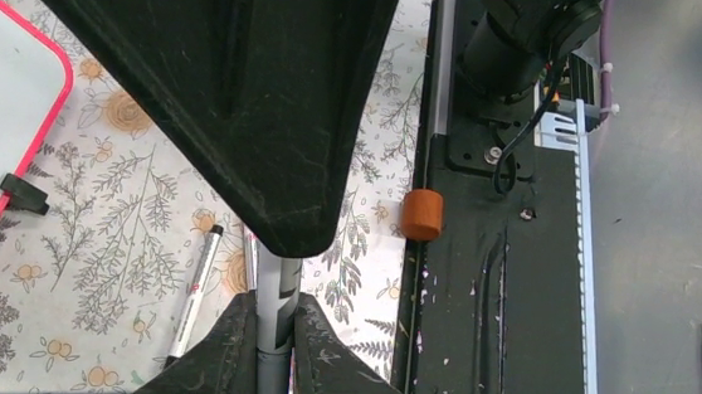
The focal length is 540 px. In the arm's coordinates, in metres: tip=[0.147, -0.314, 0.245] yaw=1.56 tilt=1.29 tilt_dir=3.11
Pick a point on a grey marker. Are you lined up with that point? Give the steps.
Grey marker: at (277, 270)
Spot straight below the gripper: (274, 306)
Offset right in the image ~ 0.000 m
Offset up in the image ~ -0.002 m
Image right, in the arm's axes = (cos(yaw), sin(yaw)) = (cos(1.56), sin(1.56)) = (0.011, 1.000)
Image up, in the arm's axes = (-sin(yaw), cos(yaw)) = (-1.000, 0.011)
Move = offset right * image right + offset up * image up = 0.000 * (0.011, 1.000) + (-0.002) * (-1.000, 0.011) = (0.002, 0.000) m
Goal = tip + move = (0.147, -0.314) + (0.002, 0.000) = (0.149, -0.314) m
Length of the move = sqrt(0.002**2 + 0.000**2) = 0.002 m
Lined up (within 0.02 m)? 0.002 < 0.02, so yes
